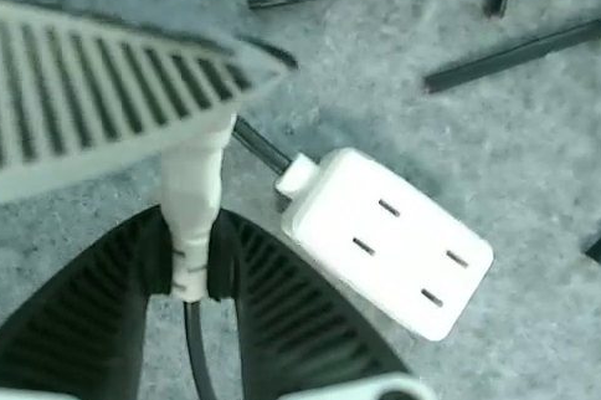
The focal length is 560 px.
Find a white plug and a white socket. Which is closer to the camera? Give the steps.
White plug: at (196, 177), depth: about 9.2 cm
White socket: at (390, 245), depth: about 13.9 cm
Depths: 9.2 < 13.9
Closer: white plug
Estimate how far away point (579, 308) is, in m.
0.160
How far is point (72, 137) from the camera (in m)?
0.062
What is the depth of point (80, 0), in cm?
15.9
